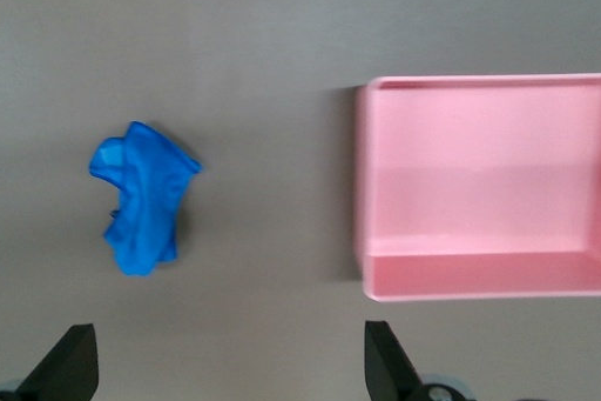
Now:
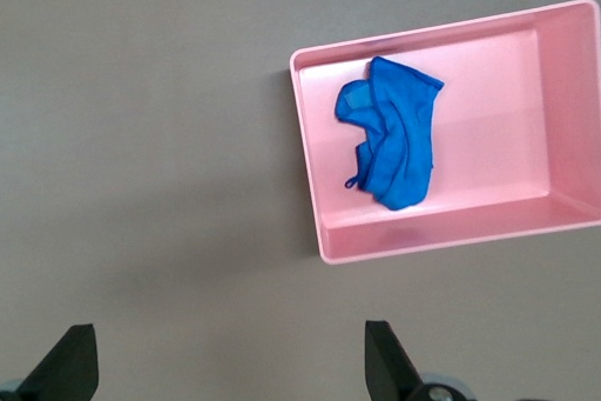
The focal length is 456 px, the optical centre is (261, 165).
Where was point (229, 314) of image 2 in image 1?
[247, 327]
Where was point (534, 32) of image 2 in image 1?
[600, 88]
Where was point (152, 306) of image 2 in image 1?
[167, 309]
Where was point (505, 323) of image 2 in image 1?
[516, 365]
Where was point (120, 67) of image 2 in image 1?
[172, 56]
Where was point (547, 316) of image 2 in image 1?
[556, 363]
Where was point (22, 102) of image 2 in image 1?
[57, 78]
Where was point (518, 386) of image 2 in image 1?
out of view
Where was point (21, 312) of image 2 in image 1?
[23, 299]
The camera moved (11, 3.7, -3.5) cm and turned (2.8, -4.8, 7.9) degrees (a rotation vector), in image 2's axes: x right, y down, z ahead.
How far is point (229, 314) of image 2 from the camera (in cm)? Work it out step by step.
Same point in image 1: (247, 327)
Lens distortion: small
With the camera's turn undone = (247, 327) rotated by (-2.8, 4.8, -7.9) degrees = (310, 351)
Disparity in x = 310 - 229 = 81 px
Pixels from centre = 310 - 261 = 49 px
Depth = (focal length * move right - pixels from centre * move ahead) / disparity = (456 * 11 - 49 * (-3.5)) / 81 = (5016 - (-171.5)) / 81 = 5187.5 / 81 = 64.0 cm
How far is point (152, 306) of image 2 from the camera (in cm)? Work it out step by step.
Same point in image 1: (167, 309)
Lens distortion: small
With the camera's turn undone = (167, 309) rotated by (-2.8, 4.8, -7.9) degrees = (227, 341)
Disparity in x = 227 - 152 = 75 px
Pixels from centre = 227 - 261 = -34 px
Depth = (focal length * move right - pixels from centre * move ahead) / disparity = (456 * 11 - (-34) * (-3.5)) / 75 = (5016 - 119) / 75 = 4897 / 75 = 65.3 cm
